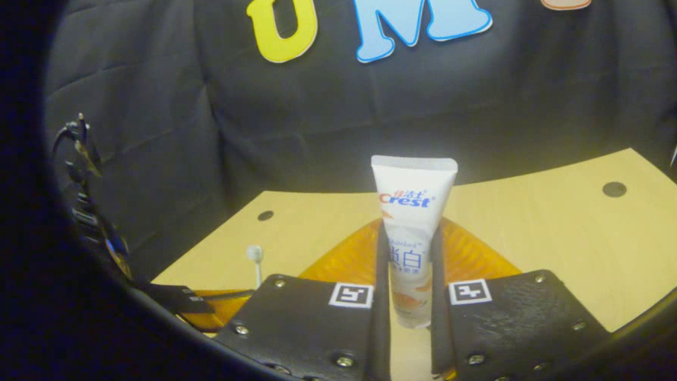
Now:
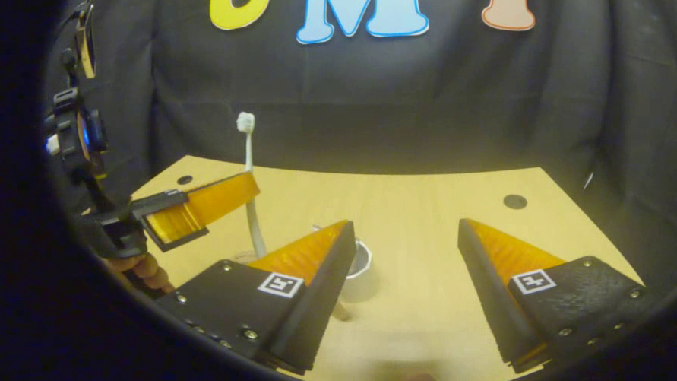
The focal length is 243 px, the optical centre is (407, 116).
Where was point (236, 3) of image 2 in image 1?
[284, 34]
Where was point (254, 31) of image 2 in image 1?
[311, 58]
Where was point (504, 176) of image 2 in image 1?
[598, 164]
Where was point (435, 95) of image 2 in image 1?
[517, 91]
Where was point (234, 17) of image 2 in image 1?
[285, 48]
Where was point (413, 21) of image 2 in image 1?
[475, 18]
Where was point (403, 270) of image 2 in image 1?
hidden
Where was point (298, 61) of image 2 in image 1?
[364, 80]
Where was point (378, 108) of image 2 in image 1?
[460, 114]
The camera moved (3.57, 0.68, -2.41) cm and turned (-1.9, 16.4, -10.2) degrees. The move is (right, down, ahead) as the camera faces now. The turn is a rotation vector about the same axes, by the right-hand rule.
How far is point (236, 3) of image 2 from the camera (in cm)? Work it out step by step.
Same point in image 1: (284, 34)
Lens distortion: too large to triangulate
Estimated depth: about 56.4 cm
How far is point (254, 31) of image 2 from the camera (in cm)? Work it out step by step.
Same point in image 1: (311, 58)
Lens distortion: too large to triangulate
Estimated depth: about 57.4 cm
